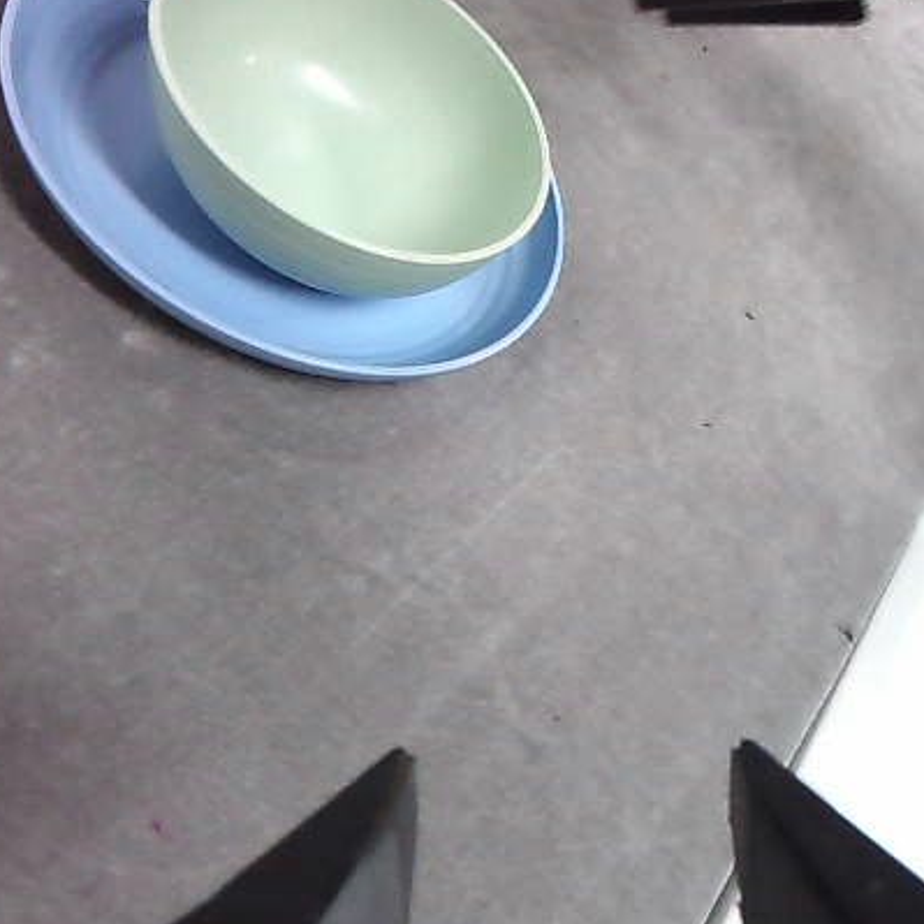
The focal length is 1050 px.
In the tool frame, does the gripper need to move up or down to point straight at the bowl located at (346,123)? up
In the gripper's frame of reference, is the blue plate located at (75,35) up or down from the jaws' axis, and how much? up 0.101 m
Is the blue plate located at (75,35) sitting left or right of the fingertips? left
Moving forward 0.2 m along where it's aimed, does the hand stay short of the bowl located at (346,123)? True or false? true
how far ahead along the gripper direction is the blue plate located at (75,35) 0.284 m
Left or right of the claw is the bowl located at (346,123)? left
